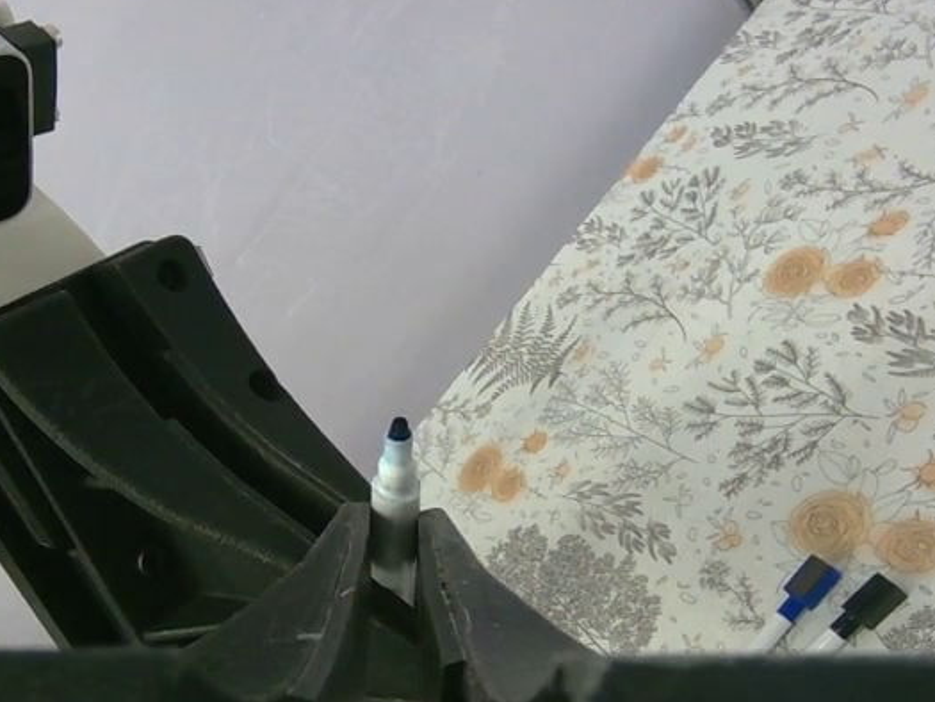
Find the left/right offset of the blue cap at x=814, y=579 relative to the tips of the gripper. (Unit: mm) No need to be exact. Format: JSON Positive means right.

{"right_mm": 200}

By how much should the gripper move forward to bring its tips level with the blue cap at x=814, y=579? (Unit: mm) No need to be exact. Format: JSON

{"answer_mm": 98}

Robot, how far are your fingertips from the white pen at x=394, y=483? (Unit: mm) No need to be exact. Format: JSON

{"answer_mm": 16}

